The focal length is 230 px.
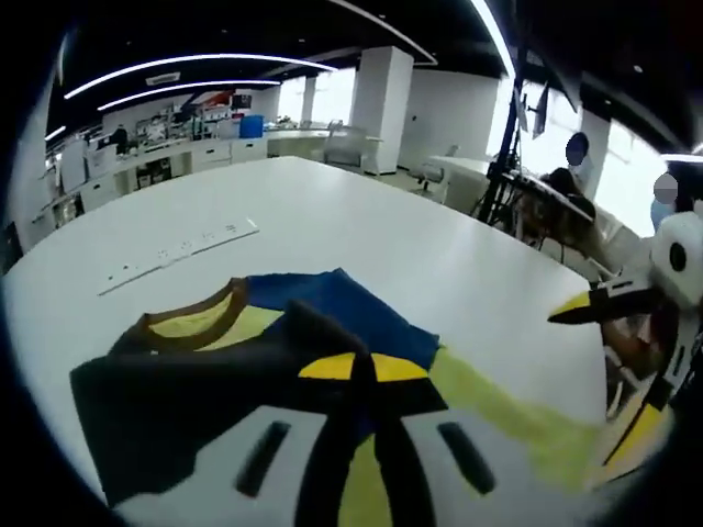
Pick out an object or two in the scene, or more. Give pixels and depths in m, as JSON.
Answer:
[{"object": "white strip", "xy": [176, 255], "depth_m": 0.261}, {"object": "shirt", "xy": [264, 373], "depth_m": 0.140}, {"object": "white table", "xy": [330, 220], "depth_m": 0.405}, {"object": "blue panel", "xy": [330, 302], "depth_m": 0.227}]

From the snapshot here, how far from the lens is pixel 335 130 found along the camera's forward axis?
2472 millimetres

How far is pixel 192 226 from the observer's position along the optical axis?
33.4 cm

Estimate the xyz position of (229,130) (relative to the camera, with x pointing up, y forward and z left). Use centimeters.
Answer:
(143.8, 198.0, 146.6)

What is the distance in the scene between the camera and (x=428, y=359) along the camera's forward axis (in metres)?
0.174

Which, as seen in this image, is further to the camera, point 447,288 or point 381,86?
point 381,86

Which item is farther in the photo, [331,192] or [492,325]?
[331,192]

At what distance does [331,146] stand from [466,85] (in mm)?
3183

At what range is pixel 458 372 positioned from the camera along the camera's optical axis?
16.9 cm

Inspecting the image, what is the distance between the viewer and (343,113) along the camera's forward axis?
4.441 metres

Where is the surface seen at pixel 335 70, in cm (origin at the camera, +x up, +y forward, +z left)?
(444.0, 410.7, 59.5)

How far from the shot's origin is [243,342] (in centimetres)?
17.1

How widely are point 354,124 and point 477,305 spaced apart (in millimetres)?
4506

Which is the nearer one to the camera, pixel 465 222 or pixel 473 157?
pixel 465 222

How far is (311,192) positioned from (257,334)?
405 millimetres

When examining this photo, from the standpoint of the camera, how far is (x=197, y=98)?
3683mm

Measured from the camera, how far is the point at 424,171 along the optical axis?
8.989 ft

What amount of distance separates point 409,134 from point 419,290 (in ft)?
16.175
